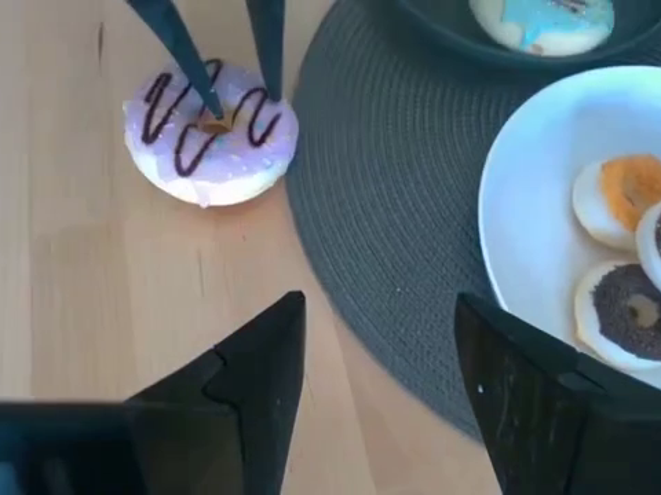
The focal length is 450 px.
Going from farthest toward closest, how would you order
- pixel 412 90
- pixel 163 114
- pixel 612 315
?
1. pixel 412 90
2. pixel 163 114
3. pixel 612 315

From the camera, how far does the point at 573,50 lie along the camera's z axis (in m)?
0.23

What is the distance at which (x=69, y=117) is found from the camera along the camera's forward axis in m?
0.26

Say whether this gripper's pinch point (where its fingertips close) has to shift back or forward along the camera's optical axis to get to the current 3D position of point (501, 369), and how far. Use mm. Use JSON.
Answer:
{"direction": "back", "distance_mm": 28}

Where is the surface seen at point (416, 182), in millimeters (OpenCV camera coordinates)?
(47, -36, 241)

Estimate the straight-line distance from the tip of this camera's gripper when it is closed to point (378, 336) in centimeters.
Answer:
10.6

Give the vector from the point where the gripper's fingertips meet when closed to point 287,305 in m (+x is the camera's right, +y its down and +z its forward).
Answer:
(-0.023, -0.006, -0.013)

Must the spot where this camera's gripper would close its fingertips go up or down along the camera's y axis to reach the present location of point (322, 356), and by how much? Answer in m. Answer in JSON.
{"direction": "down", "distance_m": 0.033}

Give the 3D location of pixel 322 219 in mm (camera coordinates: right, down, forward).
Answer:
(-4, -15, 233)

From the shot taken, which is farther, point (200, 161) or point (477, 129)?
point (477, 129)

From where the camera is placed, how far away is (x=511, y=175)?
0.23 metres

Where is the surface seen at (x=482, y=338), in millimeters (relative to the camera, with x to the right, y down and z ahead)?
(31, 18, 89)

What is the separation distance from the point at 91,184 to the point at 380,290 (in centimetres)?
16.3

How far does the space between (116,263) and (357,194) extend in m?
0.13

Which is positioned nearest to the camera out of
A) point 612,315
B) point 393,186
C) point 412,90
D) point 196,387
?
point 196,387

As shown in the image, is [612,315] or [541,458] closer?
[541,458]

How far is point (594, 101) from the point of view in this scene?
0.25 m

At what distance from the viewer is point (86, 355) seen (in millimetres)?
209

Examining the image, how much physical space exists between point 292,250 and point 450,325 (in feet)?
0.28

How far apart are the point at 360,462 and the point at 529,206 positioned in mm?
152

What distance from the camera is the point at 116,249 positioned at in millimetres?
228

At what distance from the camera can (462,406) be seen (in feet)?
0.66

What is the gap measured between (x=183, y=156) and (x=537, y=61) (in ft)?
0.62

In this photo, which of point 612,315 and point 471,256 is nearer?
point 612,315

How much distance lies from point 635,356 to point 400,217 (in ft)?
0.40

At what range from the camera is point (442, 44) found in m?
0.25

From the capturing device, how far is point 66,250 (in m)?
0.23
